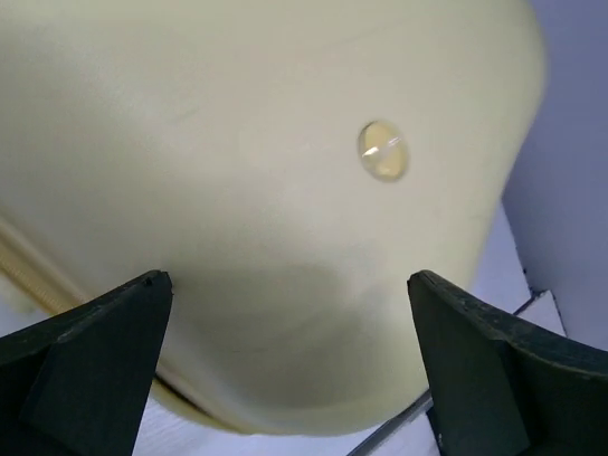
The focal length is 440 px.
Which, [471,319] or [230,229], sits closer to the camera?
[471,319]

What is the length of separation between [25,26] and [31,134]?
3.4cm

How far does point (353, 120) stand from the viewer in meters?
0.19

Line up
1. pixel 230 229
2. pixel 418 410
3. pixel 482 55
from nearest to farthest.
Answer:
1. pixel 230 229
2. pixel 482 55
3. pixel 418 410

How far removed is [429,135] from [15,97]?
0.18 meters

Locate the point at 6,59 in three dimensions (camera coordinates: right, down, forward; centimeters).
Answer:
(-9.4, -5.3, 13.8)

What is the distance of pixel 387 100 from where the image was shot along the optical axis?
0.684 ft

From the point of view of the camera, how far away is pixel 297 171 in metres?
0.17

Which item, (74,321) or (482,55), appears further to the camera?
(482,55)

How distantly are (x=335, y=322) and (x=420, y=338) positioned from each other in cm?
4.3

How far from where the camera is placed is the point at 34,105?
14.1 cm

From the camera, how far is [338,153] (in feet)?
0.61

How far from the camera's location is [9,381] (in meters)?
0.07

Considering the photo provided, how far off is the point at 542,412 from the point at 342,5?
0.19 m

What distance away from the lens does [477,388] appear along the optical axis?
0.10 metres

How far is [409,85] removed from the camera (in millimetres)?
219

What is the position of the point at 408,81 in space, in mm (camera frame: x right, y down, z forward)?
(52, -74, 220)

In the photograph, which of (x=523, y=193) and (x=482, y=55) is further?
(x=523, y=193)

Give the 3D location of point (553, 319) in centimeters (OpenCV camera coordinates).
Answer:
(41.8, 15.2, 73.1)

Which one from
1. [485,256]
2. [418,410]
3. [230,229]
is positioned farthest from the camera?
[485,256]

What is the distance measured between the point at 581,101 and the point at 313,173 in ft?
2.13

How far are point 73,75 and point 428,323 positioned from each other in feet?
0.45

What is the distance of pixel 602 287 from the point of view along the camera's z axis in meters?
0.69
